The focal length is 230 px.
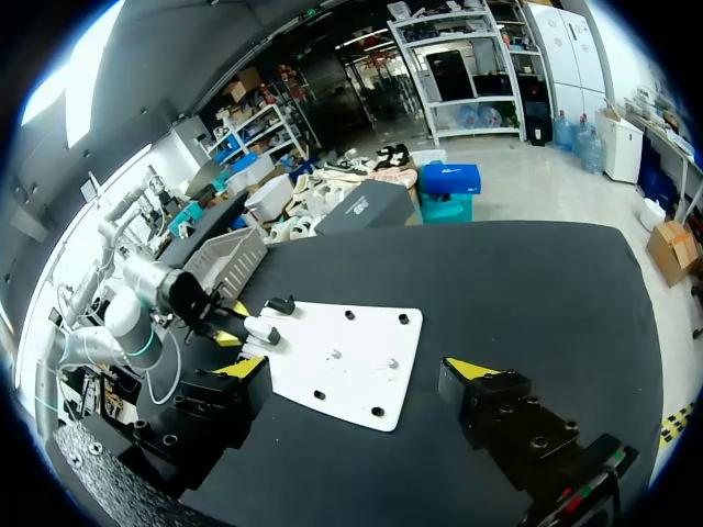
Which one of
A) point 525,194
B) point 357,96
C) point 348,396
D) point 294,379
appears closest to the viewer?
point 348,396

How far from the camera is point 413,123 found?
10.614 ft

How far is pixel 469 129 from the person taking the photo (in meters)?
2.26

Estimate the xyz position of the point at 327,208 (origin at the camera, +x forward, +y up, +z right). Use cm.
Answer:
(100.7, 30.5, -12.8)

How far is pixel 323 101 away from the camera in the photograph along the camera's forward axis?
3.39 m

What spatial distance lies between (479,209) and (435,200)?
1.674 feet

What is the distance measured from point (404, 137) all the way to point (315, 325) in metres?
3.69

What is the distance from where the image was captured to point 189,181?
11.135 ft

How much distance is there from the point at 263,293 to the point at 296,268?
0.09 meters

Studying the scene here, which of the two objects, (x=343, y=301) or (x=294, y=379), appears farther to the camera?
(x=343, y=301)

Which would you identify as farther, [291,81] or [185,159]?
[185,159]

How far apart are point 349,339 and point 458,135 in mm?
3288

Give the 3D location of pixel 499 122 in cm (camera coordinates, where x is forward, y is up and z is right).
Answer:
(195.6, 186.7, 173.4)

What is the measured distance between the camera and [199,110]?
323.9cm

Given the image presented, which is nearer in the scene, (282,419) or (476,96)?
(282,419)

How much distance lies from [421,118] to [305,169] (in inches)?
83.83

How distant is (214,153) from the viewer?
373.1cm

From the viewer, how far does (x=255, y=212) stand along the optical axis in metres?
1.67

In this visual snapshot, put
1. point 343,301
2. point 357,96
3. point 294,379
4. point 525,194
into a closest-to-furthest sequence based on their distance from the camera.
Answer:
1. point 294,379
2. point 343,301
3. point 525,194
4. point 357,96

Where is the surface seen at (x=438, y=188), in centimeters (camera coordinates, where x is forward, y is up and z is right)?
(116.0, 48.4, 45.5)

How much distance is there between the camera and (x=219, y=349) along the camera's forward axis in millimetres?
413

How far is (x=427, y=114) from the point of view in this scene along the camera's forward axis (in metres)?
2.31

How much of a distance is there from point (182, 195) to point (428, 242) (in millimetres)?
4670
